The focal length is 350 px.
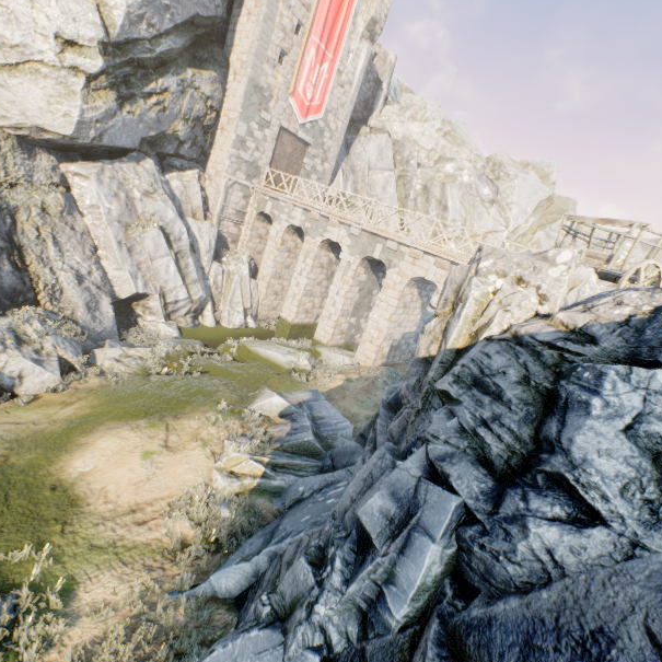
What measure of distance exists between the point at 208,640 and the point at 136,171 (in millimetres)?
18997

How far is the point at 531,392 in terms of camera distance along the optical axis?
14.3 ft

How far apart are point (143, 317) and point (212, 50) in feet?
50.7

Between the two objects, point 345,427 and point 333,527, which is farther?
point 345,427

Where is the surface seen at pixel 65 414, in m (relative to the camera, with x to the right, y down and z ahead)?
(-7.78, 2.43, 10.38)

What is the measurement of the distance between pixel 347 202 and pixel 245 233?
33.1 feet

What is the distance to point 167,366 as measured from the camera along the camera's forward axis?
14061 mm

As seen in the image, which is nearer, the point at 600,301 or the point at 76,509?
the point at 600,301

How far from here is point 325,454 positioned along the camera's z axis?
34.0 ft

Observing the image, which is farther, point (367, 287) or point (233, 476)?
point (367, 287)

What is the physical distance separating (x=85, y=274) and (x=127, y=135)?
689 centimetres

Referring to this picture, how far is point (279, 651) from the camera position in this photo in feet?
14.1

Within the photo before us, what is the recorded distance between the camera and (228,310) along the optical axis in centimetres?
2135

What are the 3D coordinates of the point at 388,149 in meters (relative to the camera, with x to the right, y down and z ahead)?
(5.22, -16.31, 31.23)

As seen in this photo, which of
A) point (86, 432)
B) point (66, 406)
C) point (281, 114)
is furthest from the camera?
point (281, 114)

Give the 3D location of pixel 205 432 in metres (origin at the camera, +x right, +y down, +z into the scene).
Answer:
(-3.65, 2.95, 10.25)

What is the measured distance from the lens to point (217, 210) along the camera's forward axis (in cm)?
2164

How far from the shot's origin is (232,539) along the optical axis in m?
7.75

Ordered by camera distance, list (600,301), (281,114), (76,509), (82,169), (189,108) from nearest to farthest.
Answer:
(600,301) → (76,509) → (82,169) → (189,108) → (281,114)

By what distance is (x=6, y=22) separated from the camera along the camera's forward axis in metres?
12.7

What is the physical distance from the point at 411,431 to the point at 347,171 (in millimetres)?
27752

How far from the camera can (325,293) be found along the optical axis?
2272cm

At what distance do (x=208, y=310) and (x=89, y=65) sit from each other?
1173 cm
